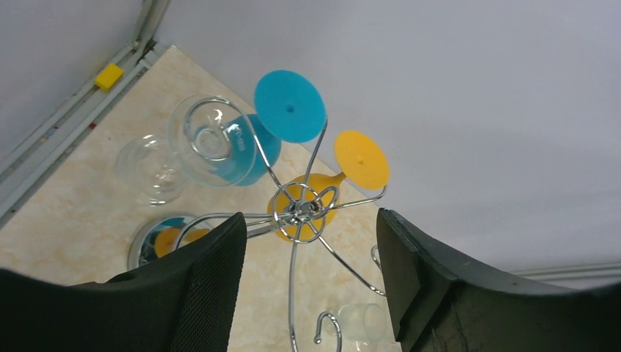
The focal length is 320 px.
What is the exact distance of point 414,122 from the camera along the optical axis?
0.645 meters

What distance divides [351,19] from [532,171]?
504 millimetres

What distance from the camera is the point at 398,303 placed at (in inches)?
4.51

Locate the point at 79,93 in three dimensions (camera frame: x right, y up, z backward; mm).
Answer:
(-403, 141, -533)

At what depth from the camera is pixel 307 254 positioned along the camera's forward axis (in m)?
0.686

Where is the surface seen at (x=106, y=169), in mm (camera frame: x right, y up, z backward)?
(-321, 11, -482)

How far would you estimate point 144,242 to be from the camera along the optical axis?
0.469 metres

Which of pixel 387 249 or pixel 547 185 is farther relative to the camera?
pixel 547 185

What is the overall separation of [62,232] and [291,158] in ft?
1.465

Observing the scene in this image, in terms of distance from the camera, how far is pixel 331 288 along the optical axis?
69.8cm

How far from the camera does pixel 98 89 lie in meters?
0.555

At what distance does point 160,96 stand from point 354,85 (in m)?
0.361

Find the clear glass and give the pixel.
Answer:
[209,142]

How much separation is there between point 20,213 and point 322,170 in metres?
0.565

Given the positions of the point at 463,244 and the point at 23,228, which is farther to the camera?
the point at 463,244

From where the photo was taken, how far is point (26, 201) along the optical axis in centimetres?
40.9

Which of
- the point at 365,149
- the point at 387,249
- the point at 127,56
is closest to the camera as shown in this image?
the point at 387,249

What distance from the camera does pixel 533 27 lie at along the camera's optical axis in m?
0.455
